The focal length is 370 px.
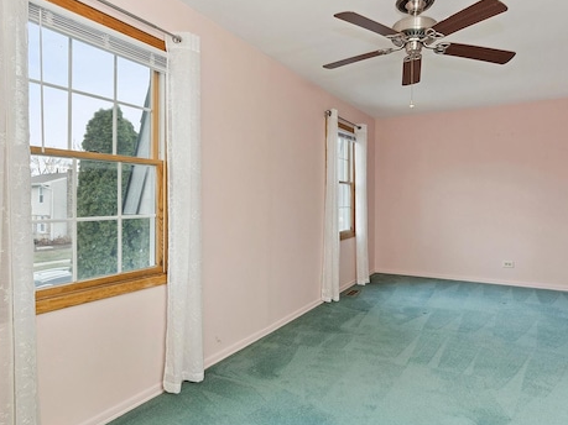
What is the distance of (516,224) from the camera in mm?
4987

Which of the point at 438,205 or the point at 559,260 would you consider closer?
the point at 559,260

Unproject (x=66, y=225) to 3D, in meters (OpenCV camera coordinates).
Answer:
(-1.17, 0.07, 2.14)

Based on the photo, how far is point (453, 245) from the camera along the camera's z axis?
215 inches

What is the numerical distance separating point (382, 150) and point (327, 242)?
2.44 meters

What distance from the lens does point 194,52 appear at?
99.1 inches

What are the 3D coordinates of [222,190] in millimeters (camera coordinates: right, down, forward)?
(-474, -173, 2989)

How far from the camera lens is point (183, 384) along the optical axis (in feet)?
8.53

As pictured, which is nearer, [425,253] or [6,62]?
[6,62]

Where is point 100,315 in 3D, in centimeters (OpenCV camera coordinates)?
(-102, 58, 221)

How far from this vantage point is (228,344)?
309 cm

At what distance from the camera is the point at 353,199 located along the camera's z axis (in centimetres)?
533

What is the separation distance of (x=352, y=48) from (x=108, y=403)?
10.4ft

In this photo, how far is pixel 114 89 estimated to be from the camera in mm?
2338

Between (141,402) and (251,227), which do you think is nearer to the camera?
(141,402)

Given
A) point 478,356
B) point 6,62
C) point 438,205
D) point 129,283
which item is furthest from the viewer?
point 438,205

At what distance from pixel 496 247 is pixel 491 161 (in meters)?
1.27

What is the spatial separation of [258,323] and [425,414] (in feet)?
5.54

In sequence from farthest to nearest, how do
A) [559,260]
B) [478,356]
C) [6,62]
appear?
[559,260] > [478,356] > [6,62]

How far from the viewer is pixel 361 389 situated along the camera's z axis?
96.7 inches

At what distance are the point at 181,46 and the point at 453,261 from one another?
4806 millimetres

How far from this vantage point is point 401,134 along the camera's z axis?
5.86 m

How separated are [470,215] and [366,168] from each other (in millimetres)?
1732
